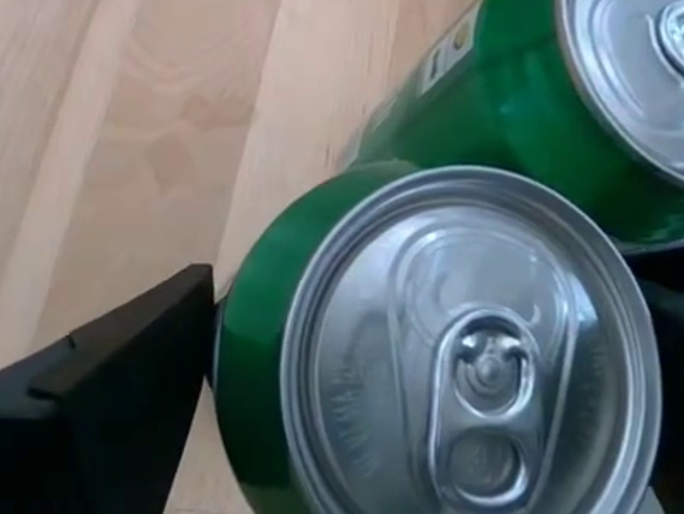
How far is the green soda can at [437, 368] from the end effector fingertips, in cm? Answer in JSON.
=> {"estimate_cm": 3.7}
